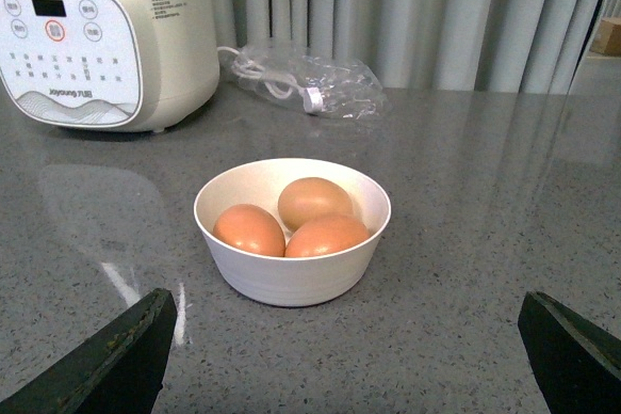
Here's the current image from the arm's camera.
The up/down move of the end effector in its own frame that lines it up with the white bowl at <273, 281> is 3.0 inches down.
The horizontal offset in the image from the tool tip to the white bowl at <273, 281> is 1.0 inches left.
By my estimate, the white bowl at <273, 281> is 8.8 inches from the camera.
